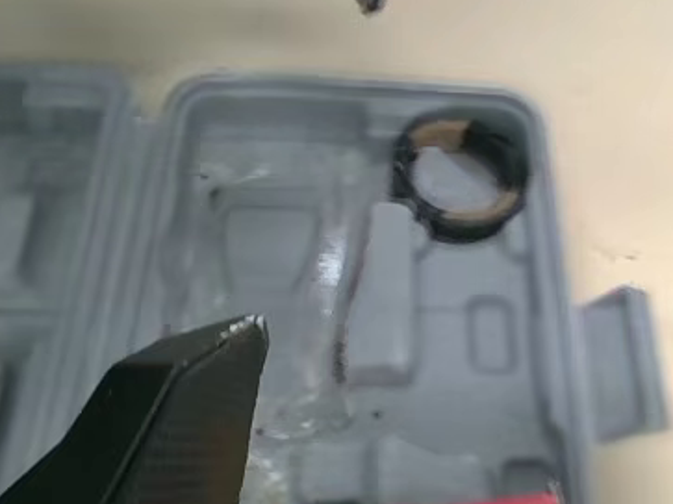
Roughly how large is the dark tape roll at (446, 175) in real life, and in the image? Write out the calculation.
True size ≈ 4.2 cm
Opposite edges: (393, 175), (529, 175)
Size in pixels = 529 − 393 = 136 px
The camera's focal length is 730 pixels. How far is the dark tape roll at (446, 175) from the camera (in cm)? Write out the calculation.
Distance = focal length × true size ÷ size in pixels = 730 × 4.2 ÷ 136 = 22.5 cm
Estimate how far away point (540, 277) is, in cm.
20.9
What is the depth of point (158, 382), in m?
0.072
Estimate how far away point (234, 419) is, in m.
0.087
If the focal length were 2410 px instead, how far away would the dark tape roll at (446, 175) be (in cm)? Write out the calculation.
Distance = focal length × true size ÷ size in pixels = 2410 × 4.2 ÷ 136 = 74.4 cm
